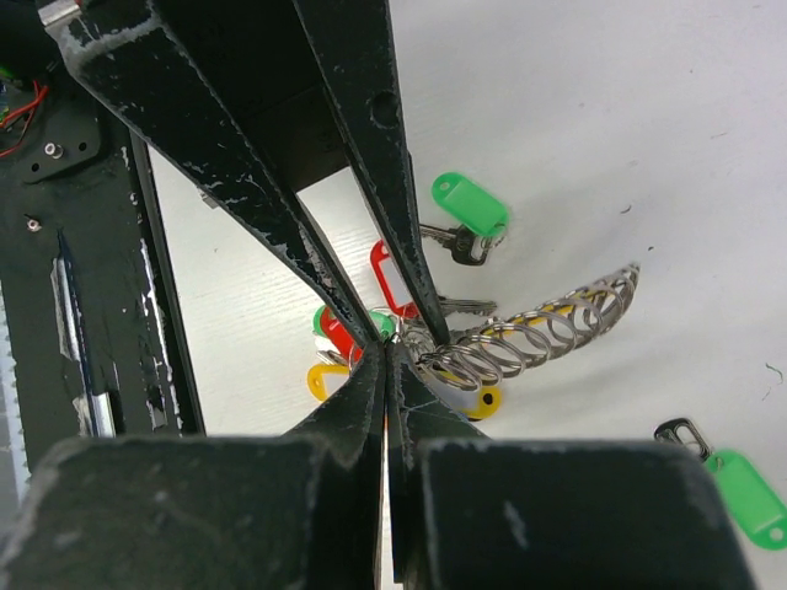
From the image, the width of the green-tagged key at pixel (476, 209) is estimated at 2.2 cm.
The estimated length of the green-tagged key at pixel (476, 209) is 4.8 cm.
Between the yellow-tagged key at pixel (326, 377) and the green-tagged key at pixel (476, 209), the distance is 12.5 cm.
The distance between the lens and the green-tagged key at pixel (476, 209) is 26.7 cm.
